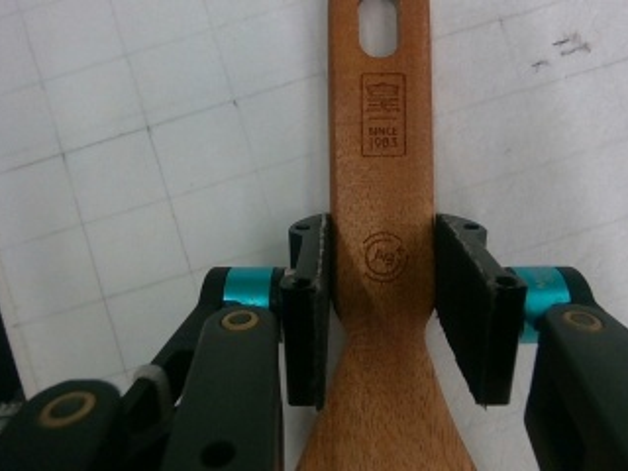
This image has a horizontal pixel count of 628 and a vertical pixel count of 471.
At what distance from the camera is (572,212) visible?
10.5 cm

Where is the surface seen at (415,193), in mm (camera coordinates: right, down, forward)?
(21, -9, 88)

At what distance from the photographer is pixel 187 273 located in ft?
0.367

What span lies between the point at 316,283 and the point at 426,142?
41mm

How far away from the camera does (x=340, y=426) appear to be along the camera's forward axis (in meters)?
0.088

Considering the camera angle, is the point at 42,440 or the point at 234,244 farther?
the point at 234,244

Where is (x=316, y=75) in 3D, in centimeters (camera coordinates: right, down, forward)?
(0.1, -4.1, 11.0)

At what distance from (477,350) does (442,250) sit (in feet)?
0.072

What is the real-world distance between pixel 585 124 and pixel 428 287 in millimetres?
63

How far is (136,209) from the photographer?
0.113m

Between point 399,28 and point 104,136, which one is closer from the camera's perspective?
point 399,28

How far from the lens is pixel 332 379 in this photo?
0.089m

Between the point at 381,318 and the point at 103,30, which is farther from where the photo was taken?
the point at 103,30

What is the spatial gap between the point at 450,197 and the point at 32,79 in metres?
0.113

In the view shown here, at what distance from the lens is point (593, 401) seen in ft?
0.162

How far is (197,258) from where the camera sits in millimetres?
112

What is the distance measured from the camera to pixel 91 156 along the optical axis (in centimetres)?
11.4

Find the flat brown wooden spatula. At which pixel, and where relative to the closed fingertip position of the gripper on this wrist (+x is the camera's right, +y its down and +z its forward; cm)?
[383, 244], offset (-0.1, -0.5, -2.4)
